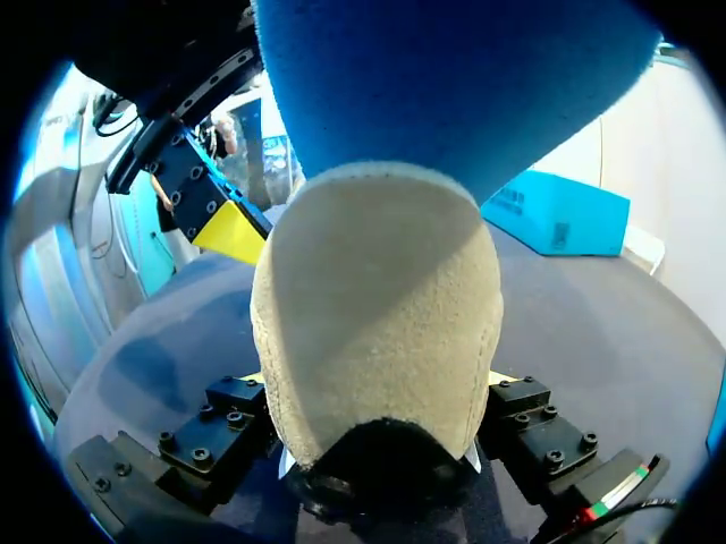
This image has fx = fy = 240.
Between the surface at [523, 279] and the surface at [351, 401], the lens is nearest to the surface at [351, 401].
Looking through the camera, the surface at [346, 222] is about 5.1 centimetres away.
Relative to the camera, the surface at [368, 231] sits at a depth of 5.1 centimetres.
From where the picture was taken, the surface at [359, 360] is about 5.3 centimetres away.
